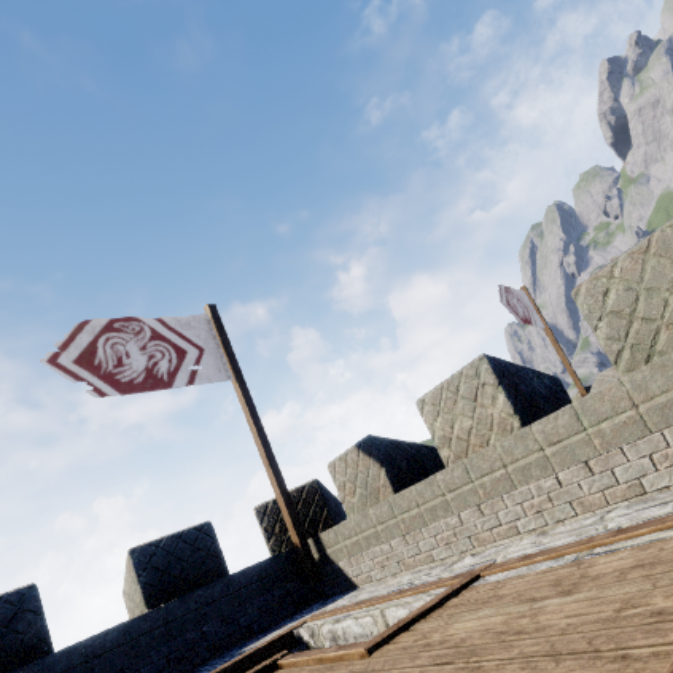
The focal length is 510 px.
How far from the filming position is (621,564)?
2.68 meters

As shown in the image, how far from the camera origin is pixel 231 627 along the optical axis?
7.60 metres

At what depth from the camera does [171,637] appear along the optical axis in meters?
7.17

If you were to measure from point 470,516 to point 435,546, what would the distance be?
82 cm

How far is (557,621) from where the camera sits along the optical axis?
2.26 m

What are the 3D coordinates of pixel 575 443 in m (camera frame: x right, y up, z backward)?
(2.31, -1.05, -4.66)

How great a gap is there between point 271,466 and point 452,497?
12.6 ft

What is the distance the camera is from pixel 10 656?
256 inches

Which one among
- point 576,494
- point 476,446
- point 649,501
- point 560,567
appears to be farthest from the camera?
point 476,446

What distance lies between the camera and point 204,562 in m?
8.20

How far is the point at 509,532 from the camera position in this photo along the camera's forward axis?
17.5 feet

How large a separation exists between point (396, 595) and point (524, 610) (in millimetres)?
2593

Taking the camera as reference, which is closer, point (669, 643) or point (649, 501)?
point (669, 643)

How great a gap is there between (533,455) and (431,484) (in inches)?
61.8

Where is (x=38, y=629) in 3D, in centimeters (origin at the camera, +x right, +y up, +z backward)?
(-397, -398, -679)

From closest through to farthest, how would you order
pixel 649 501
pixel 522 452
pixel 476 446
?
pixel 649 501 → pixel 522 452 → pixel 476 446

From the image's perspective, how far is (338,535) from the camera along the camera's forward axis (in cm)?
790

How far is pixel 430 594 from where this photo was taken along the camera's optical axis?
442cm

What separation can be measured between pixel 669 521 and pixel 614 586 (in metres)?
0.89

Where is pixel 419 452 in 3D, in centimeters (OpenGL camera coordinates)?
(133, -189, -781)

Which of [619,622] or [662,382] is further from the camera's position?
[662,382]

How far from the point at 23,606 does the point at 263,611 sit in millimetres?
3312

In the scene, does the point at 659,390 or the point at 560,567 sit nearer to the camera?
the point at 560,567
